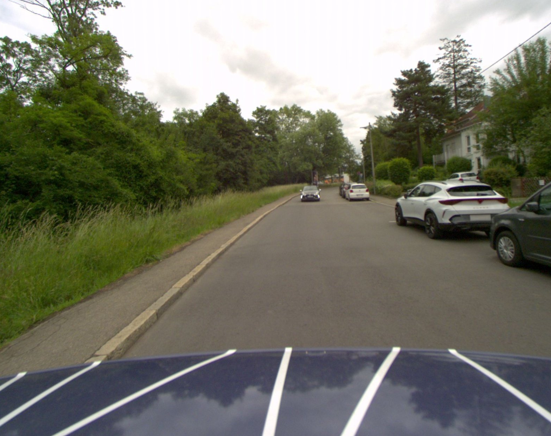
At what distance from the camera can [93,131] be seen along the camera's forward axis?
616 inches

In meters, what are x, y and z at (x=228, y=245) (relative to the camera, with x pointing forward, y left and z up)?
(8.74, 1.24, -0.72)

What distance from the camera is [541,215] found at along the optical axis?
14.7 ft

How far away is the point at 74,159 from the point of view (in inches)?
429

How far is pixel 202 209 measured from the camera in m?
13.7

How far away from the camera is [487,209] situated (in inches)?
284

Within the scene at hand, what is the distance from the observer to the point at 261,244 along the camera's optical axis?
361 inches

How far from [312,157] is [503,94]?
1837 inches

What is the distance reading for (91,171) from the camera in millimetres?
10843

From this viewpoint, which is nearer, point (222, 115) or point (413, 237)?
point (413, 237)

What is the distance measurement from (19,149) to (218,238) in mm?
7055

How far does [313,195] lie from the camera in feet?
94.6

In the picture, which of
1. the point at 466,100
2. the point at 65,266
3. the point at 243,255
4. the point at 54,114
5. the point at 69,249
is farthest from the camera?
the point at 466,100

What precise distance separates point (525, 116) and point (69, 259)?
28000 mm

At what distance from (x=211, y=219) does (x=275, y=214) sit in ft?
14.7

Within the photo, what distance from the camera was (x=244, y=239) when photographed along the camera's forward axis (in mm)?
10211

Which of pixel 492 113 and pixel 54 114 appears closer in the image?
pixel 54 114

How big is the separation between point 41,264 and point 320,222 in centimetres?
908

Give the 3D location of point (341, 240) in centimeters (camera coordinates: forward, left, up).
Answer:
(874, -184, -60)

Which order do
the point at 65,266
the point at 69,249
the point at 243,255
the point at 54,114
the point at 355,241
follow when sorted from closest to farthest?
the point at 65,266 → the point at 69,249 → the point at 243,255 → the point at 355,241 → the point at 54,114

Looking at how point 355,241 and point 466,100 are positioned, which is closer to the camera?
point 355,241

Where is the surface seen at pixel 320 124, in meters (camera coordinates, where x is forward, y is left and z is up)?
(76.03, -11.28, 22.80)

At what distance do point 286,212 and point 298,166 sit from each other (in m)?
52.0
